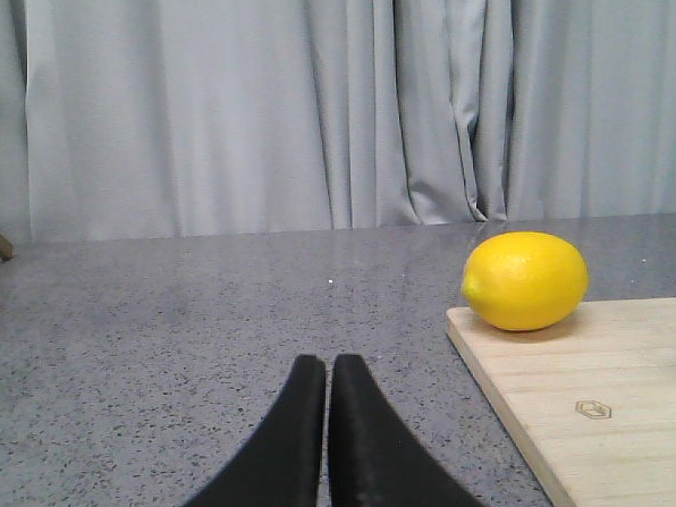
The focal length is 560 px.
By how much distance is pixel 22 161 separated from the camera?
2.211 feet

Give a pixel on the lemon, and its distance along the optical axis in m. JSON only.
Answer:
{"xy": [526, 280], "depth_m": 0.343}

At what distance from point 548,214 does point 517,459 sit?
0.547m

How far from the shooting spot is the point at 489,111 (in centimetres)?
69.1

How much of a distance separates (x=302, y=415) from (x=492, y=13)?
67.1 cm

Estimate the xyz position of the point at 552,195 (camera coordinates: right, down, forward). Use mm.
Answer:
(291, -79, 765)

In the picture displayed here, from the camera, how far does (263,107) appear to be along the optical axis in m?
0.680

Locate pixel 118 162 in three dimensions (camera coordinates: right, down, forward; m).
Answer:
(-0.268, -0.111, 0.680)

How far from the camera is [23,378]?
373mm

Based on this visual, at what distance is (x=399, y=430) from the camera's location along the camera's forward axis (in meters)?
0.086

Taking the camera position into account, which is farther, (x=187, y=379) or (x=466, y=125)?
(x=466, y=125)

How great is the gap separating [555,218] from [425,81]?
0.848 ft

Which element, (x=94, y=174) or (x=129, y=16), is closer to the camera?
(x=129, y=16)

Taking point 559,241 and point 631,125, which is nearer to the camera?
point 559,241

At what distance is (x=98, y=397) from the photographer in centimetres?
34.7

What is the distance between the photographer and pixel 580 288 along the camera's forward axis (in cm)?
35.6

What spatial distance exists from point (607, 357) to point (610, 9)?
0.553m

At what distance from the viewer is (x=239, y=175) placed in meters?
0.707
